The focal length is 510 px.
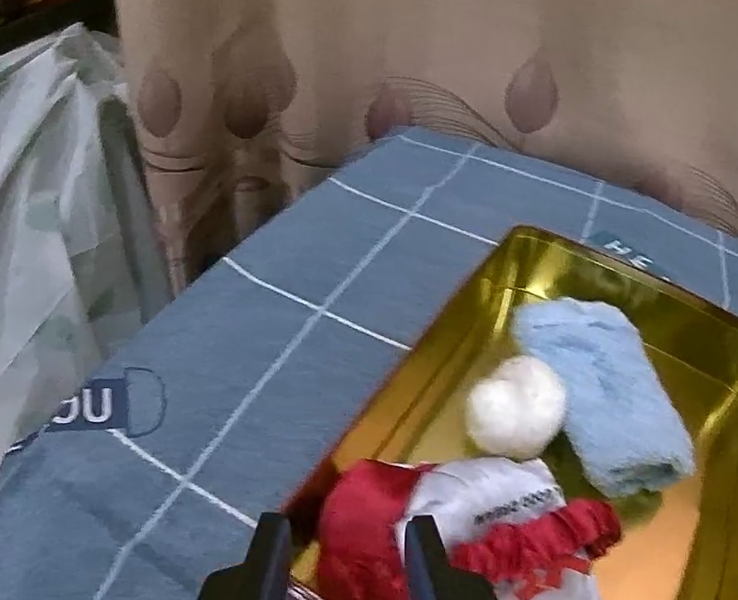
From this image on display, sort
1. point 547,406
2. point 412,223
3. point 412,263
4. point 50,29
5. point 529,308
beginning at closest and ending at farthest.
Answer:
1. point 547,406
2. point 529,308
3. point 412,263
4. point 412,223
5. point 50,29

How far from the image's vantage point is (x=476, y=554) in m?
0.154

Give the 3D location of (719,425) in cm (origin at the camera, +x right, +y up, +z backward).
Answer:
(20.3, -6.2, -23.5)

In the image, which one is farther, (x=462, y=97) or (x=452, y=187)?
(x=462, y=97)

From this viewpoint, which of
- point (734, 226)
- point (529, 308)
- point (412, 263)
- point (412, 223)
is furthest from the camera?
point (734, 226)

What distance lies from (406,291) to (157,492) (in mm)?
185

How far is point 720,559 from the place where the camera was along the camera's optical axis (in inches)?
6.85

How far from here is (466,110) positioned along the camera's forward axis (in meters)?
0.482

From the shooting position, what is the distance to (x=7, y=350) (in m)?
0.511

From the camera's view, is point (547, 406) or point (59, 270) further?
point (59, 270)

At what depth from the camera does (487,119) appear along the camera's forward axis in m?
0.475

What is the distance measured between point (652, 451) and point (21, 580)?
284 millimetres

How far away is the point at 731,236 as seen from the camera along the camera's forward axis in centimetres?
40.3

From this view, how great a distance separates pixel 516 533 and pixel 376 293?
17.6 cm

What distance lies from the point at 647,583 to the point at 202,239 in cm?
63.0

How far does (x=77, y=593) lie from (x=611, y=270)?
318mm

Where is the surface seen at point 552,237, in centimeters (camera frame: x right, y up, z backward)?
(10.6, 3.9, -28.2)

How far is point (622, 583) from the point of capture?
0.173m

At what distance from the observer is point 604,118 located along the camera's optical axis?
1.354ft

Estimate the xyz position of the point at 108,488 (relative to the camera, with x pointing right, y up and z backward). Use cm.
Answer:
(-12.1, -8.4, -20.2)

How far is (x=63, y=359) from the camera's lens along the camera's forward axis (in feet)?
1.810

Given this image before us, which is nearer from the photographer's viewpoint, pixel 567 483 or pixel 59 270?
pixel 567 483

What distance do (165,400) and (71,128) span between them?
0.472 metres
